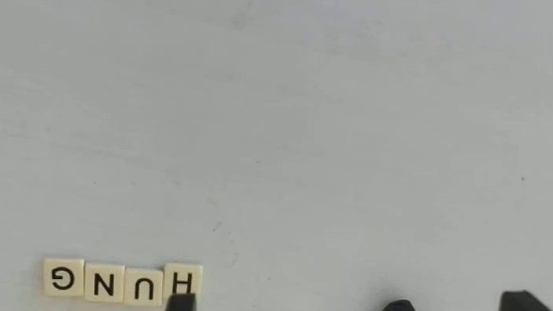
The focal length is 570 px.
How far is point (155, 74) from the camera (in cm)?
25.6
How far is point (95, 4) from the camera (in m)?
0.24
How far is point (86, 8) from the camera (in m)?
0.24
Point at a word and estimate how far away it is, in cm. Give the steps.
Pixel: (98, 282)
Endpoints: (44, 279), (201, 286)
Apparent size = √((201 - 44)² + (286 - 279)²) = 157 px
Actual size ≈ 7.6 cm
Distance = focal length · actual size / apparent size = 570 · 7.6 / 157 = 27.6 cm
